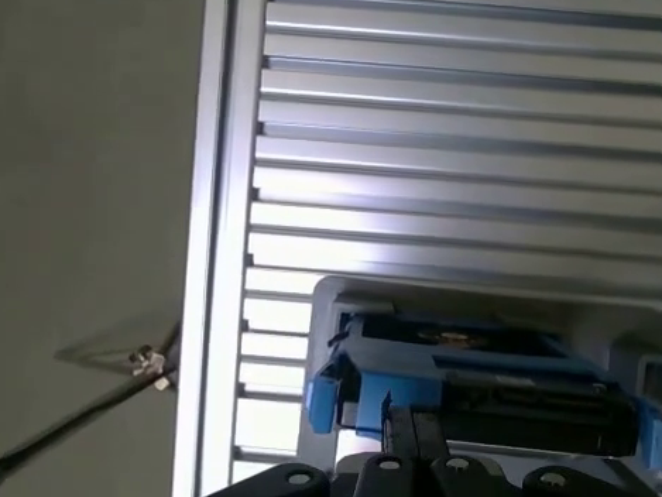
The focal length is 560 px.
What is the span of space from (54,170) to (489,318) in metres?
1.109

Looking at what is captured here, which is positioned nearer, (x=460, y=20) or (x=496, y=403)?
(x=496, y=403)

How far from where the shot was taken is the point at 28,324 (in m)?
1.193

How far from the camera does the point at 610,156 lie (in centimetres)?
32.1

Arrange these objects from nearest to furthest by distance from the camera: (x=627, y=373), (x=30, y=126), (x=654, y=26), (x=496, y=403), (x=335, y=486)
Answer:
(x=335, y=486), (x=496, y=403), (x=627, y=373), (x=654, y=26), (x=30, y=126)

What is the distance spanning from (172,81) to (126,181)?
8.86 inches

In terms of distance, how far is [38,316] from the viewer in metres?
1.191

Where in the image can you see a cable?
[34, 445]

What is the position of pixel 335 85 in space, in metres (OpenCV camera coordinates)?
(0.003, -0.097, 0.336)

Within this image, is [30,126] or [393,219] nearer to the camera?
[393,219]

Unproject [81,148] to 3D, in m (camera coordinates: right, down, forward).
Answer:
(-0.511, -0.204, 1.182)

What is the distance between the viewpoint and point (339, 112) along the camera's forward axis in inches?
13.21

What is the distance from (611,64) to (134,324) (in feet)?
3.458

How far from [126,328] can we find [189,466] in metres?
0.893

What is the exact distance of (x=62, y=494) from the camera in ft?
3.930

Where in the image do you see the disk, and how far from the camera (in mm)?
(480, 381), 182 mm

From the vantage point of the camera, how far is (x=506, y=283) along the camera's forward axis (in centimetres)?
32.7

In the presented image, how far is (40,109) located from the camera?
1192 mm

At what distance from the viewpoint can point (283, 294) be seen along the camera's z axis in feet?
1.112
